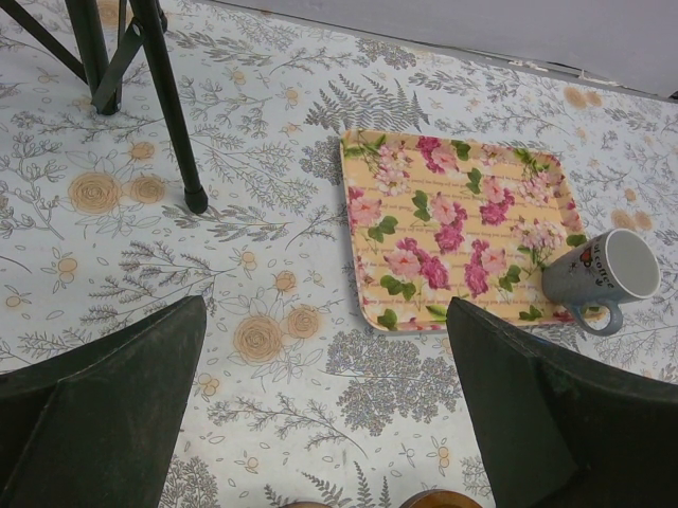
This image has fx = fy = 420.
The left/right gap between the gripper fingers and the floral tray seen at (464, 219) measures 0.14 meters to the right.
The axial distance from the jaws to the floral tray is 0.24 meters.
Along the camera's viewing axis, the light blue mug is 0.37 meters out.
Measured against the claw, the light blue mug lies right.
